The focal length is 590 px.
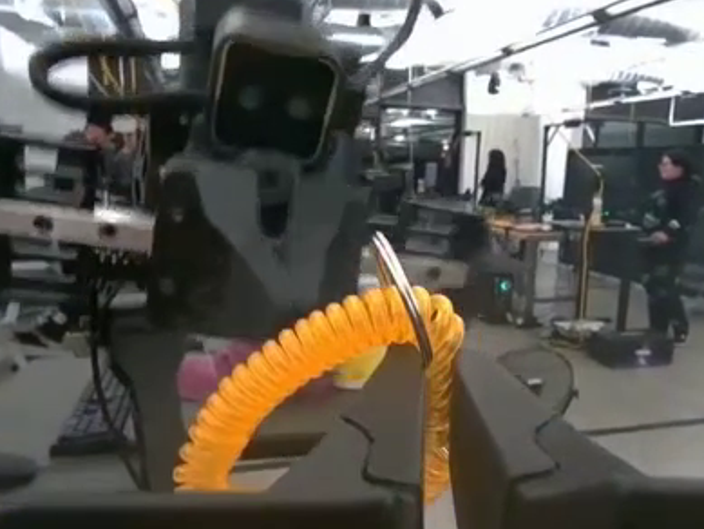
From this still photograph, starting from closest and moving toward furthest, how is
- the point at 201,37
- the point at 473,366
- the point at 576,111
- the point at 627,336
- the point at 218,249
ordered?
the point at 473,366
the point at 218,249
the point at 201,37
the point at 627,336
the point at 576,111

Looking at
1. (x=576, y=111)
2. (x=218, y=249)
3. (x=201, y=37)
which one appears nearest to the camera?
(x=218, y=249)

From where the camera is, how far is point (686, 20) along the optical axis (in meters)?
5.146

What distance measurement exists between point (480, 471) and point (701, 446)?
11.652 feet

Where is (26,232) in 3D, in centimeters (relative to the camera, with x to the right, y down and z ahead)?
(-10.9, -1.1, 19.9)

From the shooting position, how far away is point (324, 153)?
0.775 feet

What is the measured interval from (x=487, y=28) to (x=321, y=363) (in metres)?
5.462

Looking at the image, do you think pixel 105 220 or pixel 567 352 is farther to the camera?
pixel 567 352

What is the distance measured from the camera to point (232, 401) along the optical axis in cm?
10.2

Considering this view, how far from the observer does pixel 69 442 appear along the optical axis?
2.969 ft

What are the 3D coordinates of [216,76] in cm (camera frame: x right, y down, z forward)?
(-5.0, -7.0, 22.0)

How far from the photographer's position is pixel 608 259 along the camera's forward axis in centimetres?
479.5

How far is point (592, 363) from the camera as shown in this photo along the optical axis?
4.346m

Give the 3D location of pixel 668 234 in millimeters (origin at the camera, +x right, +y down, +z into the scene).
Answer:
(2681, -253, 4853)

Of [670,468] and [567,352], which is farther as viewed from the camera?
[567,352]

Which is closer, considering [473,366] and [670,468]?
[473,366]

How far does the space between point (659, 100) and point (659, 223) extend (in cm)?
131.4

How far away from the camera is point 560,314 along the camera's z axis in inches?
208.39

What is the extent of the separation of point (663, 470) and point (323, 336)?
319.4 centimetres

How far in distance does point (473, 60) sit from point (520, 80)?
0.548 m

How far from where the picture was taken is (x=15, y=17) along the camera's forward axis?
15.787 ft

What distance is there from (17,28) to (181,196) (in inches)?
221.79

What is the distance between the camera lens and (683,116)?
17.506 feet
